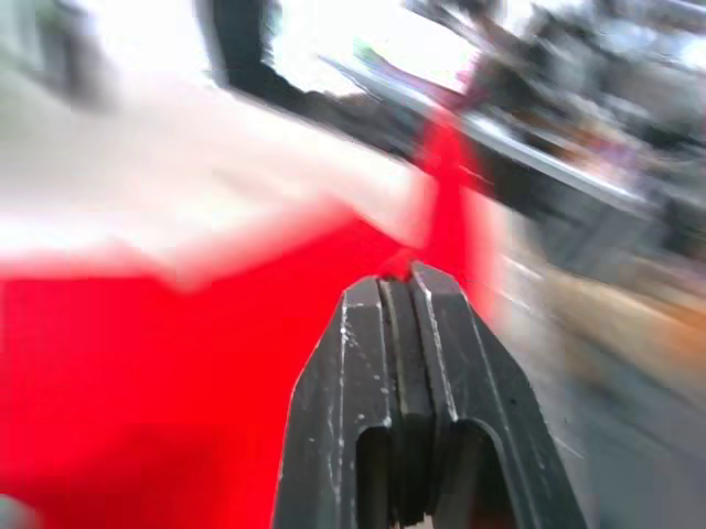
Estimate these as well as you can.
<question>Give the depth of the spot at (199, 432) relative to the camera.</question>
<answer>The camera is 21.8cm from the spot at (199, 432).</answer>
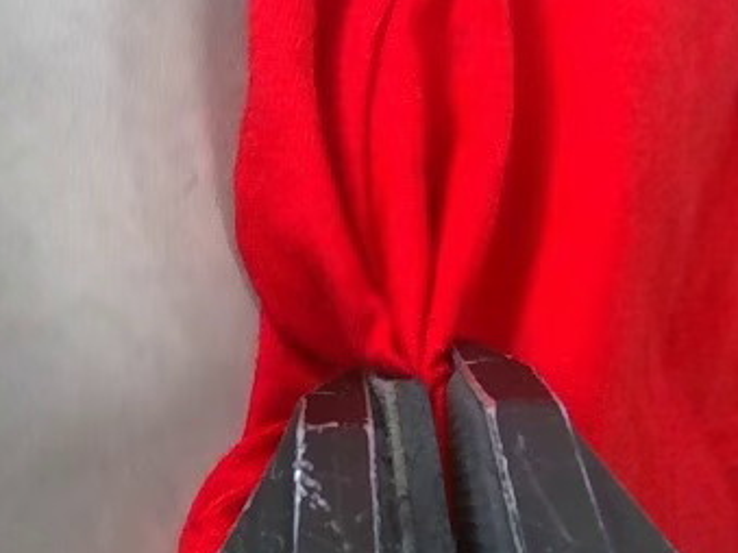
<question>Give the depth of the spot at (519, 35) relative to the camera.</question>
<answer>The camera is 11.7cm from the spot at (519, 35).</answer>
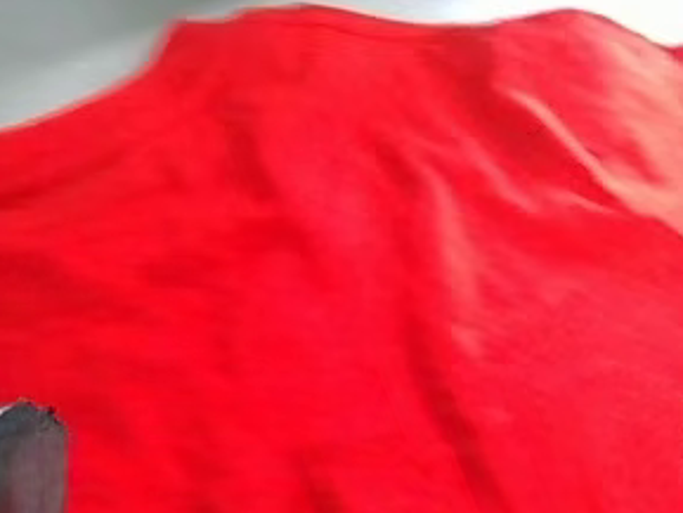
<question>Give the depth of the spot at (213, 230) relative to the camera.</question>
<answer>The camera is 25.1cm from the spot at (213, 230).</answer>
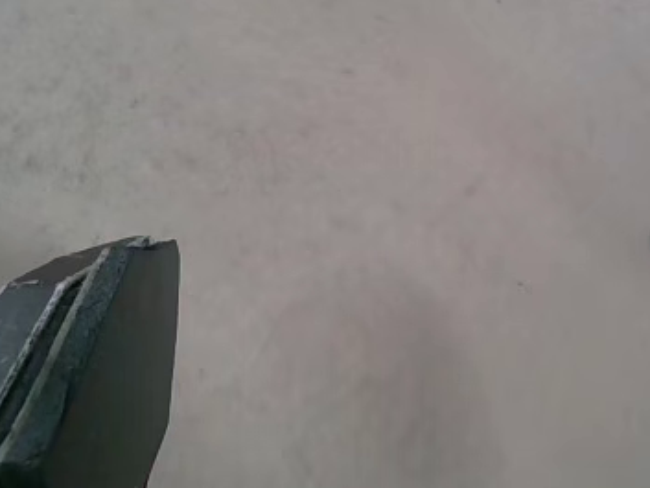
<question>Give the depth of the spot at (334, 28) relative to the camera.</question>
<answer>The camera is 18.0cm from the spot at (334, 28).</answer>
